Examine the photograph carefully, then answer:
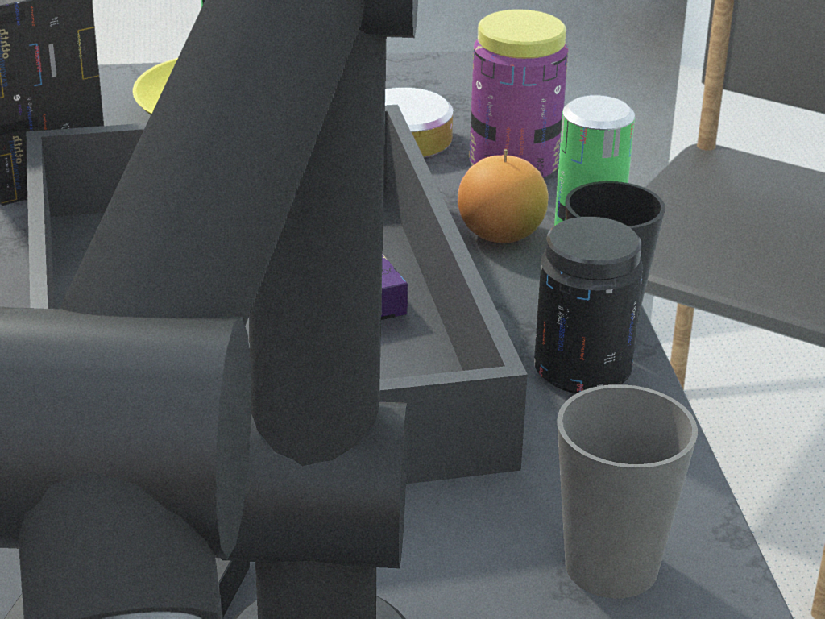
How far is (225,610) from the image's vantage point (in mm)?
917

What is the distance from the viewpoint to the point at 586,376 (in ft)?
3.588

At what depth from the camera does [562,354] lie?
109.0 cm

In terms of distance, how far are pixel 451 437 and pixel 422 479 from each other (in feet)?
0.119

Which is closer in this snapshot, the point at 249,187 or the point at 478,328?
the point at 249,187

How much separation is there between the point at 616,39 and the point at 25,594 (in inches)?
81.79

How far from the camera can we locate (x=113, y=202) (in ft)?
1.894

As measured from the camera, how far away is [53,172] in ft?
4.204

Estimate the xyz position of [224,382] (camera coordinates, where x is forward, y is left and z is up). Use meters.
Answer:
(0.510, 0.060, -0.023)

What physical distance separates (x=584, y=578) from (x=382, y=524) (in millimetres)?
222

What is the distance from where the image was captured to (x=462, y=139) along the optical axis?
4.732 ft

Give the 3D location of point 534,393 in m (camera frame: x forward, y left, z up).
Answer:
(1.108, -0.084, -0.058)

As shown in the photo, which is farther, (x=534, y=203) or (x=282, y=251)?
(x=534, y=203)

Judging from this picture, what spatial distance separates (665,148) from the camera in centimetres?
258.9

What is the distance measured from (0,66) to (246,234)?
76.1 cm

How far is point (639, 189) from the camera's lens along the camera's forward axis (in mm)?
1165

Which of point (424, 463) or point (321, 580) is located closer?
point (321, 580)
